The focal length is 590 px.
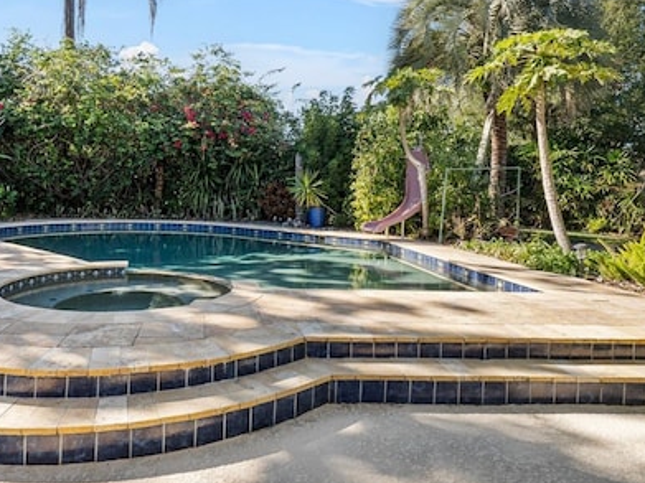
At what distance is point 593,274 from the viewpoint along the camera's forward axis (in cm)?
708

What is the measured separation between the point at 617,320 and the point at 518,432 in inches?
74.4

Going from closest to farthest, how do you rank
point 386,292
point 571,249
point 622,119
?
point 386,292
point 571,249
point 622,119

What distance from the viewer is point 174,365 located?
3175mm

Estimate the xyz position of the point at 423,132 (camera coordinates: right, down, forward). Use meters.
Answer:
(1.79, -1.99, 10.88)

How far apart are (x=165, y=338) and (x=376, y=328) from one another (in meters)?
1.43

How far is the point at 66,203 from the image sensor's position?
1168cm

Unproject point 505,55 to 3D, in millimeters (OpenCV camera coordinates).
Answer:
(2073, -2149, 6960)

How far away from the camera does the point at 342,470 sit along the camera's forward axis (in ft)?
9.17

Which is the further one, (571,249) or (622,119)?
(622,119)

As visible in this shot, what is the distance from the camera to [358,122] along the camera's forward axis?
38.4 ft

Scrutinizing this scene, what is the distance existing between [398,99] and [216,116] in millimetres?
4240

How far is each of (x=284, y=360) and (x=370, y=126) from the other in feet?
25.8

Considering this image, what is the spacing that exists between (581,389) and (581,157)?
11734 mm

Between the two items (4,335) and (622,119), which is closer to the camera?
(4,335)

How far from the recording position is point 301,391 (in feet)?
11.1

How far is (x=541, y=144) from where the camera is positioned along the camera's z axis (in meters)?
7.44

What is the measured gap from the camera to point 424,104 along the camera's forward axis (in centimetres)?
1164

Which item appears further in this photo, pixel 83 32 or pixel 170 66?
pixel 83 32

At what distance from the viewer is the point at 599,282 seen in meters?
6.57

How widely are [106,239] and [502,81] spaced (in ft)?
27.6

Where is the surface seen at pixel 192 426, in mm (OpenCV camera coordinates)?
(-647, 907, 2903)

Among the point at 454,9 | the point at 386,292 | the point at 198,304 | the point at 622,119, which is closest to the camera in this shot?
the point at 198,304
